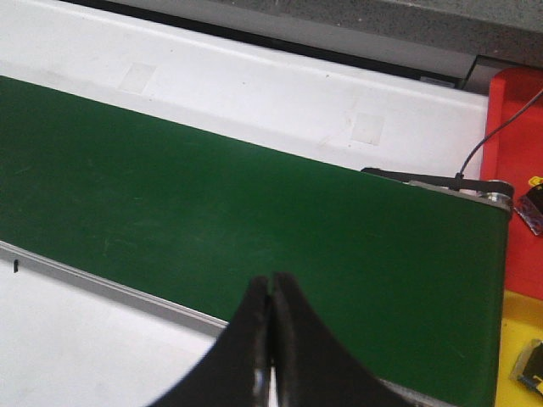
Ignoring sideways offset, the red plastic tray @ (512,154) is ahead of the fingertips along the tool axis by 31.3 centimeters.
The left/right gap between the gripper fingers and the red plastic tray measures 23.8 centimeters right.
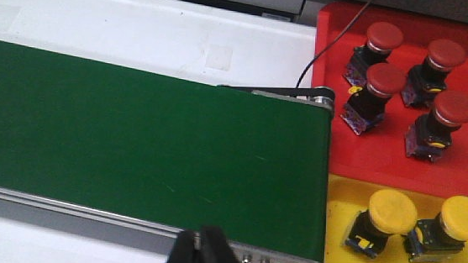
Ignoring sideways offset, the red tray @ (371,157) is ahead of the fingertips along the tool axis by 31.5 centimeters.
The left/right gap between the gripper fingers and the red tray measures 18.2 centimeters right.
